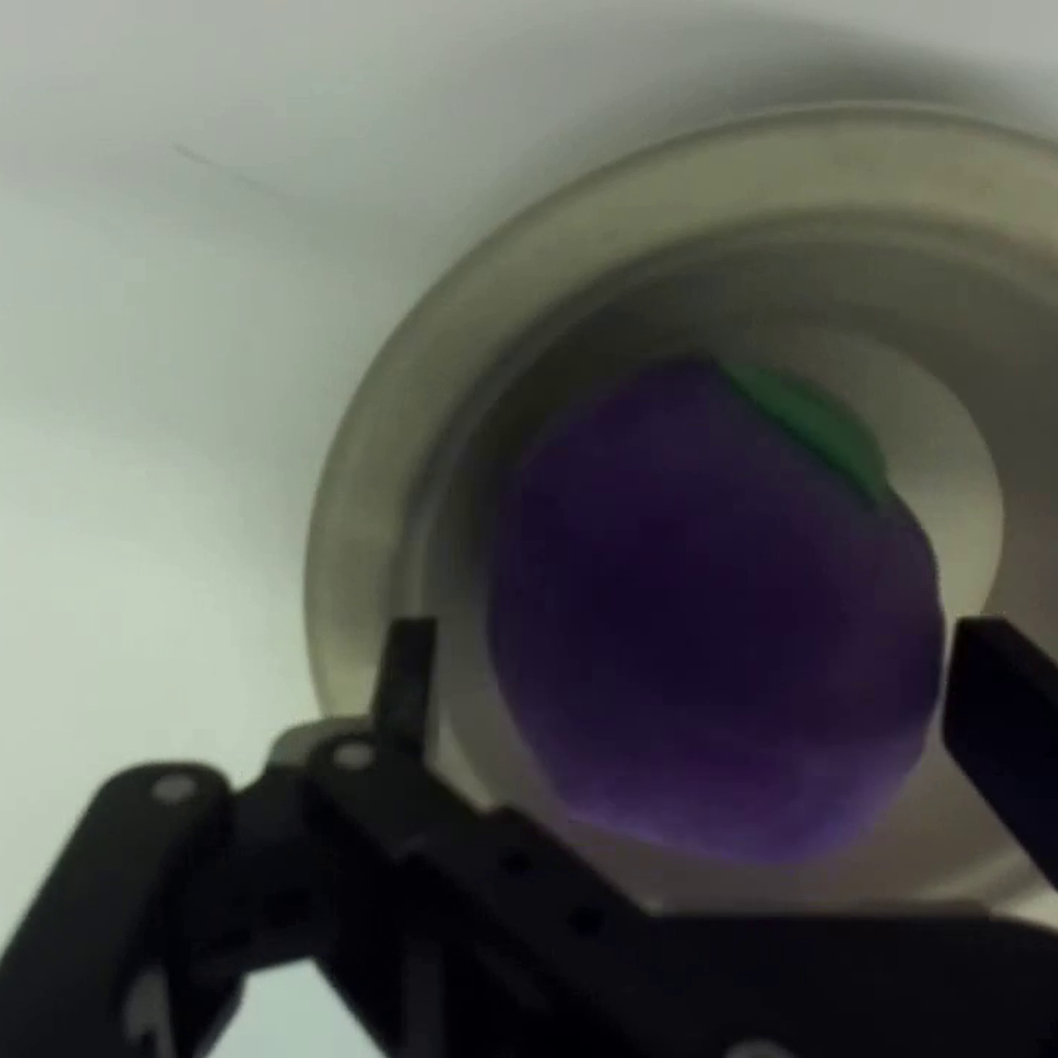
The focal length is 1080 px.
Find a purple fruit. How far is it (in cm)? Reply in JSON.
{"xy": [719, 622], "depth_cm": 14.9}
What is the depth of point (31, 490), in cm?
21.2
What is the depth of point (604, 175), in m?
0.152
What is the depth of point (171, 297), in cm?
19.6
